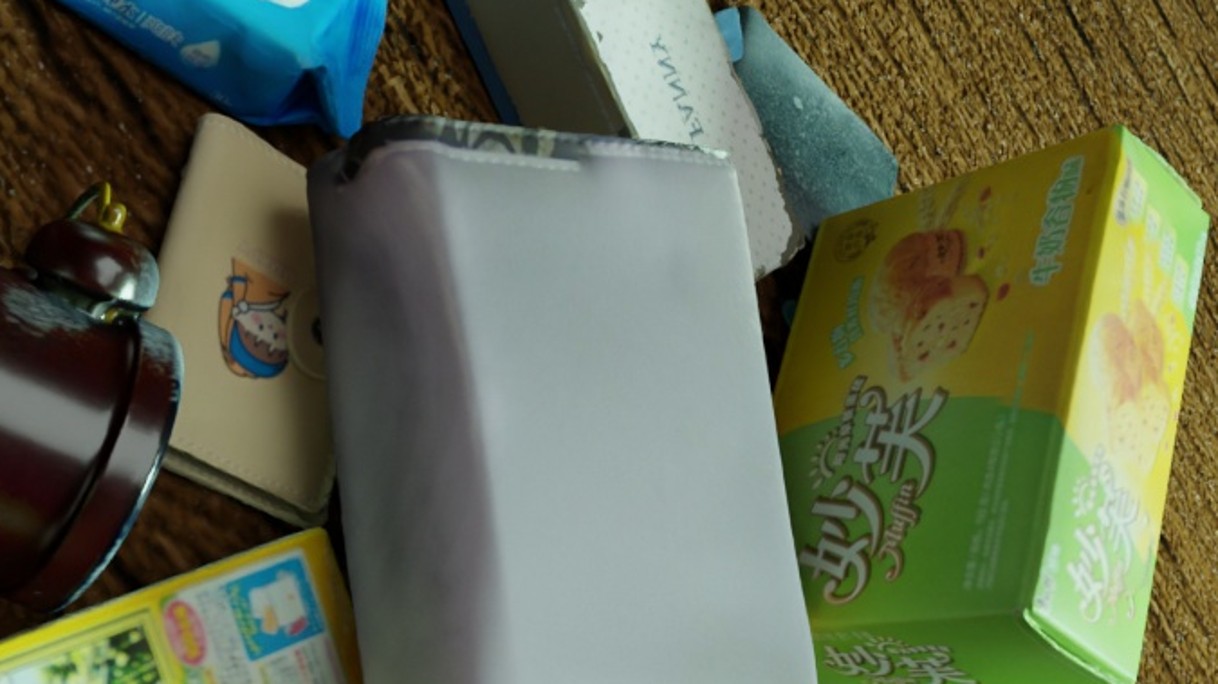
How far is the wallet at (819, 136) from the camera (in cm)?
76.4
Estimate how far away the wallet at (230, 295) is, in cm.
53.0
